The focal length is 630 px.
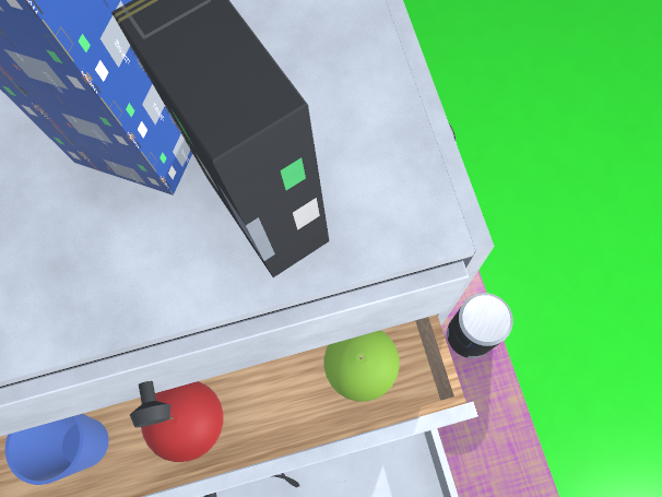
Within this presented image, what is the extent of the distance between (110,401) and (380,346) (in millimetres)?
229

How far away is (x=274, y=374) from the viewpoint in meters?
0.620

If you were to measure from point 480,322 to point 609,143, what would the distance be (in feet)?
4.017

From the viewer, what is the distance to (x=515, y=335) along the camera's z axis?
1.617 metres

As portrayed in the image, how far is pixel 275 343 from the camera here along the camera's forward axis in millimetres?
438

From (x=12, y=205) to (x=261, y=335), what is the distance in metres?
0.186

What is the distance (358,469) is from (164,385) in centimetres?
43.0

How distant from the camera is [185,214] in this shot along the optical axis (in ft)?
1.341

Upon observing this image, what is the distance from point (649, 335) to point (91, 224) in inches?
61.11

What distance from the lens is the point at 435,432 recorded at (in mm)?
752

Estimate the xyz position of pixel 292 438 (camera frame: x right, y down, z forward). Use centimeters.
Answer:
(-3.7, 18.1, 60.2)

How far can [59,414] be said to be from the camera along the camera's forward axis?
1.549ft

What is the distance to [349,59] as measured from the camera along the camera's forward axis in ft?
1.437

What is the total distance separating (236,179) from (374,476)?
26.02 inches

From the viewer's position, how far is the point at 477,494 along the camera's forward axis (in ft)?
2.705

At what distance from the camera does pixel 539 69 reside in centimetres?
184.5

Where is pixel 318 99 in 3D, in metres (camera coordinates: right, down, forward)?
(-0.009, -0.101, 0.430)

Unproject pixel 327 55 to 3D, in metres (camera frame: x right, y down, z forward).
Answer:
(-0.003, -0.135, 0.440)

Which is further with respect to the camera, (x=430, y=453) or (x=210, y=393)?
(x=430, y=453)
